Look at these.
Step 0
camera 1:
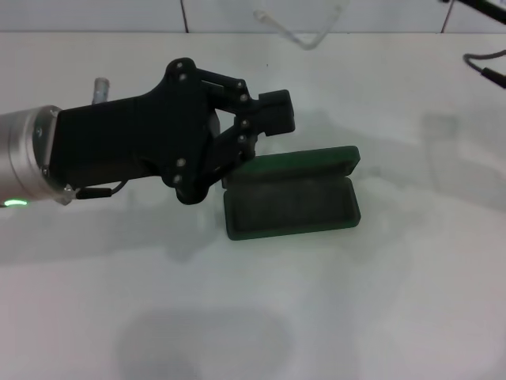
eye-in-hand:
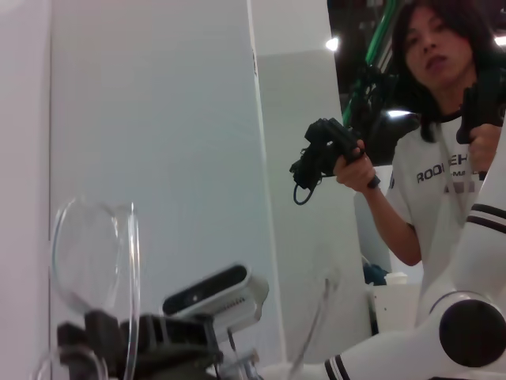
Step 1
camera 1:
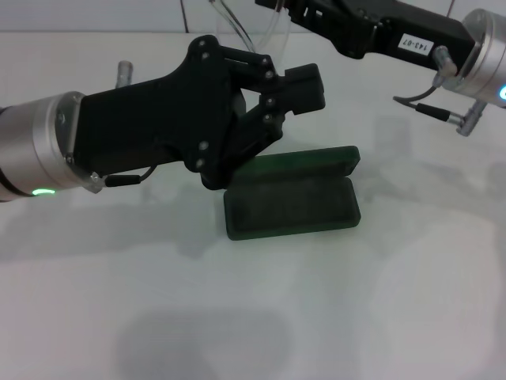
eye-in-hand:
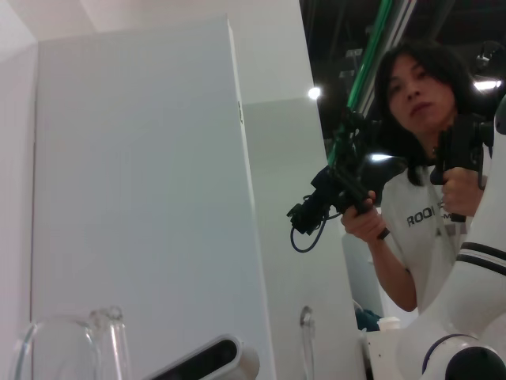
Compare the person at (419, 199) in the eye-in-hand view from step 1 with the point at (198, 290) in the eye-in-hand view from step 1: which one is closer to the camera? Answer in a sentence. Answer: Depth-wise, of the person at (419, 199) in the eye-in-hand view from step 1 and the point at (198, 290) in the eye-in-hand view from step 1, the nearer is the point at (198, 290) in the eye-in-hand view from step 1.
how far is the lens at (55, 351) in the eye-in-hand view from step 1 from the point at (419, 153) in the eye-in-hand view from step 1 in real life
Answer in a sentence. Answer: The lens at (55, 351) in the eye-in-hand view from step 1 lies at a distance from the point at (419, 153) in the eye-in-hand view from step 1 of about 34.2 inches.
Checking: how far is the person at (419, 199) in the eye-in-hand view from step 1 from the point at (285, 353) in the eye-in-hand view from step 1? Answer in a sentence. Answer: Between the person at (419, 199) in the eye-in-hand view from step 1 and the point at (285, 353) in the eye-in-hand view from step 1, the distance is 34.2 inches.
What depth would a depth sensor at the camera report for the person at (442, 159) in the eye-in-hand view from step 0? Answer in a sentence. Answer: Seen from the camera, the person at (442, 159) in the eye-in-hand view from step 0 lies at a depth of 40.6 inches.
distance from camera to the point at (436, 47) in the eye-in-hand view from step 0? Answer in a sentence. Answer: The depth of the point at (436, 47) in the eye-in-hand view from step 0 is 39.5 inches.
